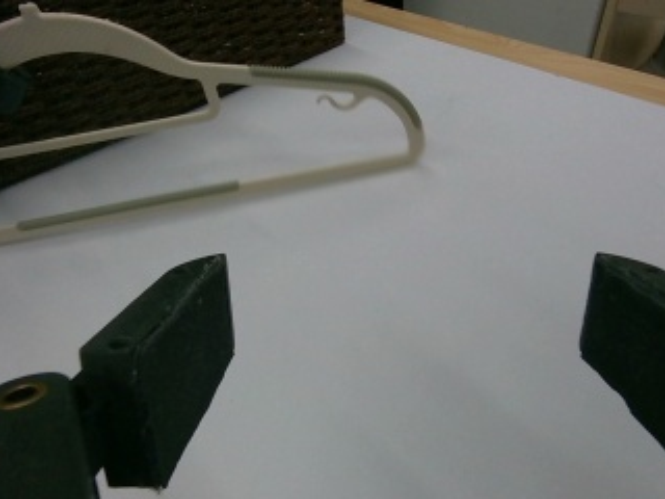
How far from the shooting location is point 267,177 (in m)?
0.343

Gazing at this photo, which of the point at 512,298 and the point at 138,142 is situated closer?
the point at 512,298

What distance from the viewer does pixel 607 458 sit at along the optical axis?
0.572 feet

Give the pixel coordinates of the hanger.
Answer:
[242,188]

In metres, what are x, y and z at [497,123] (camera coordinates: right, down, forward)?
(0.134, -0.102, 0.355)

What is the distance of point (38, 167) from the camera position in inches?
14.85

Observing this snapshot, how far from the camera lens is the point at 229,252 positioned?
290 mm

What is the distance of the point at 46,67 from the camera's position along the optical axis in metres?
0.348

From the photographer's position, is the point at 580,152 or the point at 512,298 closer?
the point at 512,298

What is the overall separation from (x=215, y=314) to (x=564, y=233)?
23.8cm

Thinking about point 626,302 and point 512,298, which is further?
point 512,298

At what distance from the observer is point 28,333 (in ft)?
0.868

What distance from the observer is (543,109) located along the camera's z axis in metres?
0.362

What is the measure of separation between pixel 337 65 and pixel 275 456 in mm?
391

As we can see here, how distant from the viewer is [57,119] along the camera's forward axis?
1.206ft

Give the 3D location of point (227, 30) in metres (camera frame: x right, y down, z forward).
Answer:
(-0.094, -0.198, 0.413)

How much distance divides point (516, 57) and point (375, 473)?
0.452 meters

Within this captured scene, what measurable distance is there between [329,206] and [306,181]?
0.115ft
